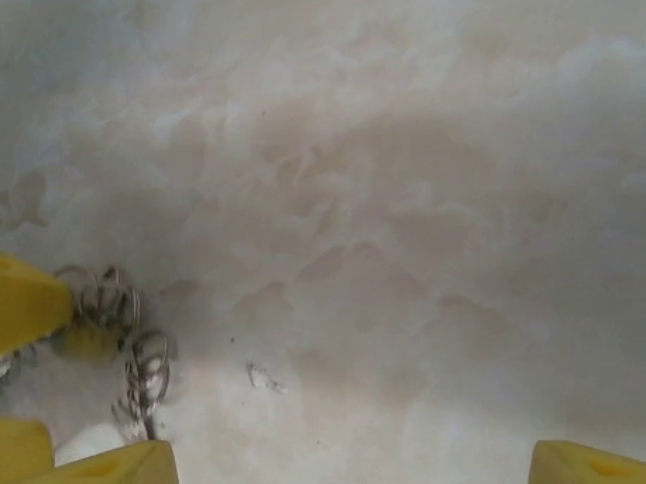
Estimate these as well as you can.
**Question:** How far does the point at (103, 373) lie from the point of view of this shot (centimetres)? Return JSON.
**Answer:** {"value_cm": 21.7}

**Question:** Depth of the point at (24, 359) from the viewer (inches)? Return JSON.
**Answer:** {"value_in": 9.7}

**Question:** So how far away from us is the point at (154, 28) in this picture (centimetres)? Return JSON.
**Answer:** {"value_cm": 22.7}

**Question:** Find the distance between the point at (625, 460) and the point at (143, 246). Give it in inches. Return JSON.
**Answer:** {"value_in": 7.1}

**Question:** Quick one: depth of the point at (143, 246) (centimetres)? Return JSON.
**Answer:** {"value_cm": 21.5}

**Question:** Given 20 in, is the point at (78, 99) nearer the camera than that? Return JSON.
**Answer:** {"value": true}

